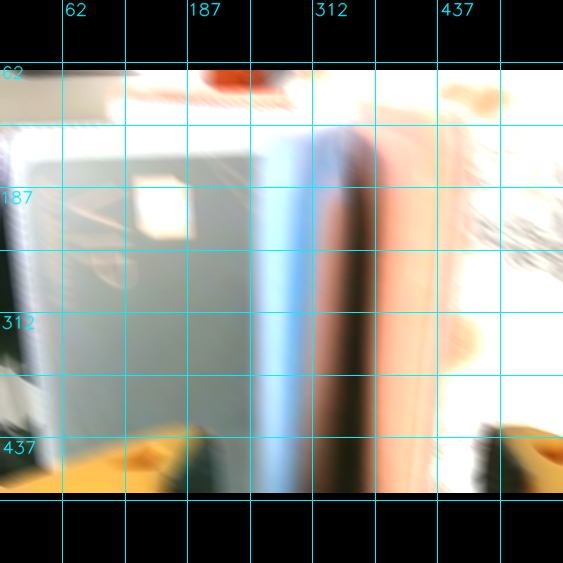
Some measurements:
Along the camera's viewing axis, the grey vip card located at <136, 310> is 12.5 centimeters out.
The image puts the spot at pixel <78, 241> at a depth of 12.2 centimeters.
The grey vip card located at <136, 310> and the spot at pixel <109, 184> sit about 2.5 centimeters from each other.
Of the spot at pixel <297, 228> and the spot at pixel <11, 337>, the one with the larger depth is the spot at pixel <11, 337>.
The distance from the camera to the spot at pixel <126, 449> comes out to 8.6 centimeters.
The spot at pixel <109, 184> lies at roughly 11.9 centimeters from the camera.
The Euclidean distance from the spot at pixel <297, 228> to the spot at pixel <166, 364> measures 6.0 centimeters.
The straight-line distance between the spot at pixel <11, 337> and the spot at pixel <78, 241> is 7.0 centimeters.
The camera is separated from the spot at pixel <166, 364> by 12.7 centimeters.
